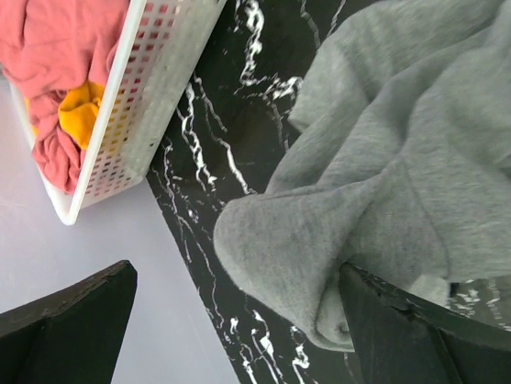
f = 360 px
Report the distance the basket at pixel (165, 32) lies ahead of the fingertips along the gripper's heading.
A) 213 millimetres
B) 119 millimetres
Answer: A
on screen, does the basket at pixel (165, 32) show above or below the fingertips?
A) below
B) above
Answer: B
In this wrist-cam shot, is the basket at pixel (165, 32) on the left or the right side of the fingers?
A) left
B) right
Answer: A
